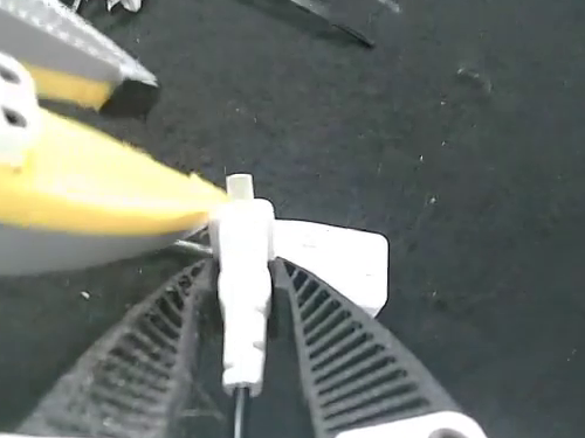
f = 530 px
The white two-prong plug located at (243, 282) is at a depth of 4.7 inches.
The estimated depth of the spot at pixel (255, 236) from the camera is 4.9 inches.
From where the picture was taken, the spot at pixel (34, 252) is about 3.9 inches away.
